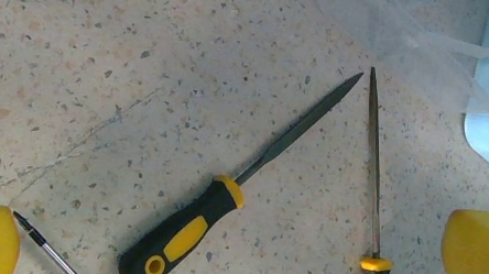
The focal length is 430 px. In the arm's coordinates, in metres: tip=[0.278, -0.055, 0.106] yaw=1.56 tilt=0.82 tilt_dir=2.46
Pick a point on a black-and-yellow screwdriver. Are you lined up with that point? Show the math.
Black-and-yellow screwdriver: pixel (184, 236)
Where the gripper would land, going straight down: (98, 186)
Gap right in the image ≈ 0.032 m
Gap up in the image ≈ -0.021 m
Image right, in the arm's axes = (cos(yaw), sin(yaw)) = (cos(1.56), sin(1.56)) = (0.011, 1.000)
Image up, in the arm's axes = (-sin(yaw), cos(yaw)) = (-1.000, 0.011)
Move = gap right * image right + gap up * image up = 0.032 * (0.011, 1.000) + (-0.021) * (-1.000, 0.011) = (0.021, 0.032) m
New position = tip + move = (0.278, -0.055) + (0.021, 0.032) = (0.299, -0.023) m
Distance to move = sqrt(0.021^2 + 0.032^2) = 0.038 m
Lined up (within 0.02 m)? 0.038 >= 0.02, so no
